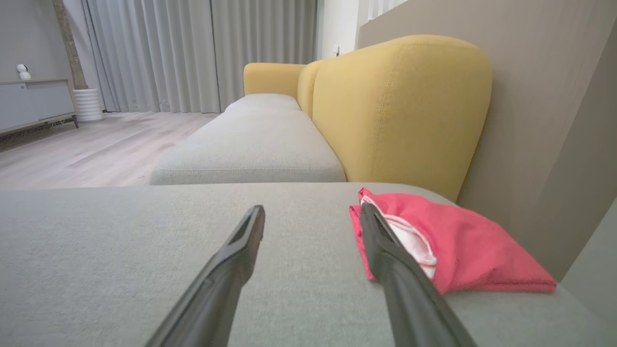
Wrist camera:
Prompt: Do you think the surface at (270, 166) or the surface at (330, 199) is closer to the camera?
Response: surface at (330, 199)

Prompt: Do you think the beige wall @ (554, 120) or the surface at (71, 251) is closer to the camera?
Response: surface at (71, 251)

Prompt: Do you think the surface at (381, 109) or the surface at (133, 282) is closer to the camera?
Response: surface at (133, 282)

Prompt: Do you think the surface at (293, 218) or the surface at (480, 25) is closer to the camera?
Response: surface at (293, 218)

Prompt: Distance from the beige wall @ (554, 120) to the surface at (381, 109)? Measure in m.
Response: 0.350

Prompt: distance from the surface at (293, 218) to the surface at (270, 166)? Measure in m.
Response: 0.351

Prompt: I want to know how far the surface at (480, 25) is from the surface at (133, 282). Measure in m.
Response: 0.908

